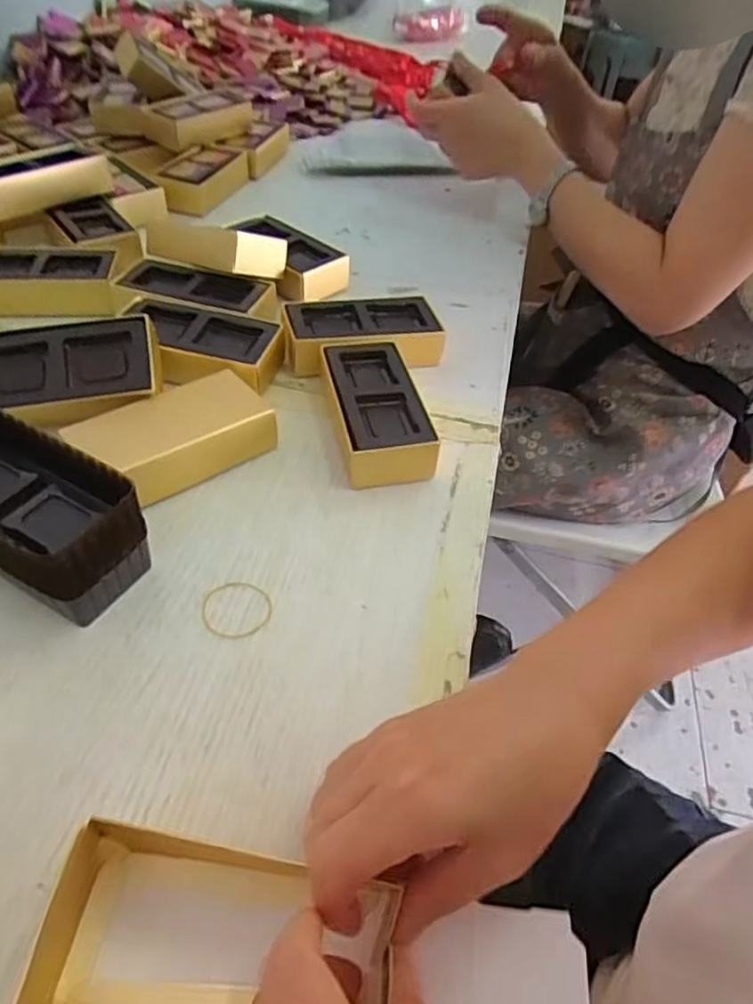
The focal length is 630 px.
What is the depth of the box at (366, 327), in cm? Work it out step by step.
Endpoints: (285, 341), (443, 328)
Real size ~ 12.2 cm
Size in pixels = sqrt((443 - 285)**2 + (341 - 328)**2) = 159 px
Distance from the camera = focal length * real size / size in pixels = 630 * 12.2 / 159 = 48.3 cm
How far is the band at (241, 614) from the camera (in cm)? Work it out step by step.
Endpoints: (200, 611), (273, 611)
Real size ~ 3.8 cm
Size in pixels = 273 - 200 = 73 px
Distance from the camera = focal length * real size / size in pixels = 630 * 3.8 / 73 = 32.8 cm
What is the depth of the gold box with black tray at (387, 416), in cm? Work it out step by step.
Endpoints: (362, 343), (400, 485)
Real size ~ 9.8 cm
Size in pixels = sqrt((400 - 362)**2 + (485 - 343)**2) = 147 px
Distance from the camera = focal length * real size / size in pixels = 630 * 9.8 / 147 = 42.0 cm
